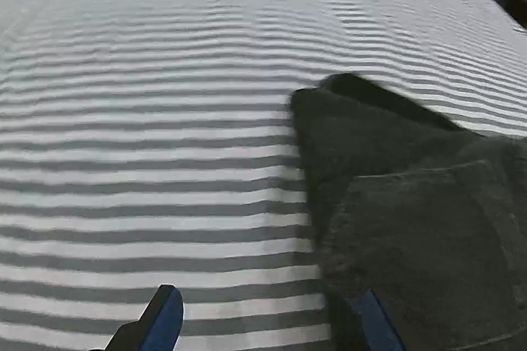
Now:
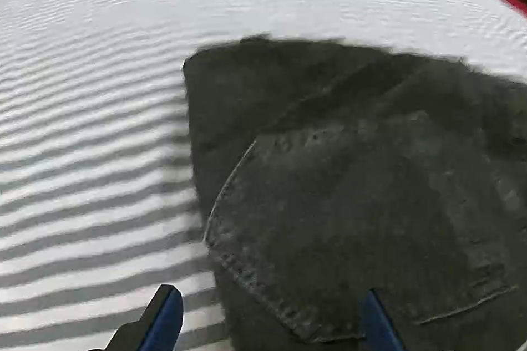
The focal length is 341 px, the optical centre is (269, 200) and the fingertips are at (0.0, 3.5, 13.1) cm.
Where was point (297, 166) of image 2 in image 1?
[392, 205]
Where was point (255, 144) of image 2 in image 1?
[360, 182]
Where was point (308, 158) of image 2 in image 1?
[400, 198]
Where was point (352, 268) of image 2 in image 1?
[419, 300]
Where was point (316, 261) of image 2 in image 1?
[395, 291]
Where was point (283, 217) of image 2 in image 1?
[381, 252]
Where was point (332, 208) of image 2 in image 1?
[413, 245]
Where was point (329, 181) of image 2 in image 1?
[413, 221]
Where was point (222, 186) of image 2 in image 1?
[332, 217]
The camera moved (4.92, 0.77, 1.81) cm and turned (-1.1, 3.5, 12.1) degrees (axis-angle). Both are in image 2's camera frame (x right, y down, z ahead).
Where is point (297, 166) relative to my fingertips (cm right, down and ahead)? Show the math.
Match in image 1: (392, 205)
Lens distortion: too large to triangulate
Depth by eye ≈ 16.8 cm
Right of the camera = (x − centre x) × depth ÷ focal length = (297 − 269) × 16.8 ÷ 341 = 1.4 cm
Down from the camera = (y − centre y) × depth ÷ focal length = (166 − 200) × 16.8 ÷ 341 = -1.7 cm
From the fingertips = (right, down, depth) − fingertips = (1.4, -1.7, 16.8) − (0.0, 3.5, 13.1) = (1.4, -5.2, 3.7) cm
Between the fingers? no
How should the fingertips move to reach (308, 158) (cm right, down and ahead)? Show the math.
Match in image 1: (400, 198)
Lens distortion: too large to triangulate
Depth by eye ≈ 17.2 cm
Right of the camera = (x − centre x) × depth ÷ focal length = (308 − 269) × 17.2 ÷ 341 = 2.0 cm
Down from the camera = (y − centre y) × depth ÷ focal length = (158 − 200) × 17.2 ÷ 341 = -2.1 cm
From the fingertips = (right, down, depth) − fingertips = (2.0, -2.1, 17.2) − (0.0, 3.5, 13.1) = (2.0, -5.6, 4.1) cm
Between the fingers? no
